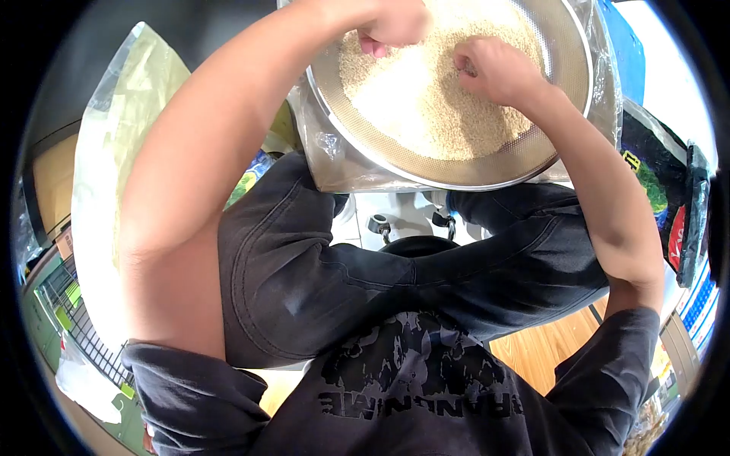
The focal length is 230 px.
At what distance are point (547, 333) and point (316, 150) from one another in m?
1.037

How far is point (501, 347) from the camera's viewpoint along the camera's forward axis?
0.742 metres

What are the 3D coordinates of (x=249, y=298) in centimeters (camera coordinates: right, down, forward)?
(-8.6, 5.0, 14.6)

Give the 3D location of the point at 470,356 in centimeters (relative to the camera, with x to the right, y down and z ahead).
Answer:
(10.3, 13.1, 19.6)

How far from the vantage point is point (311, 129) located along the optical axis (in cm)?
29.1

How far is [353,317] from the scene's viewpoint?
262 mm

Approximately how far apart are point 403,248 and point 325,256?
344 millimetres

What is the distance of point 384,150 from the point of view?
29.0 centimetres

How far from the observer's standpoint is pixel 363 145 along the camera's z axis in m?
0.274

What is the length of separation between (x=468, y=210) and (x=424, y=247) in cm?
15.2

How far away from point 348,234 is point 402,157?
50.9 centimetres

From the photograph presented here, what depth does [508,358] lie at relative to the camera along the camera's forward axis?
2.249ft

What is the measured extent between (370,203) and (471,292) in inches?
23.60

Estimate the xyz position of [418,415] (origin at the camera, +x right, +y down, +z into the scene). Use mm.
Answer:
(42, 162, 149)

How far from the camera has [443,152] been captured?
0.317 m

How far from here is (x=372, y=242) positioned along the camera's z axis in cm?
75.1

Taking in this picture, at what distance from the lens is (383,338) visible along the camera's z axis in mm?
226

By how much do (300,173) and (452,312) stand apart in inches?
12.36
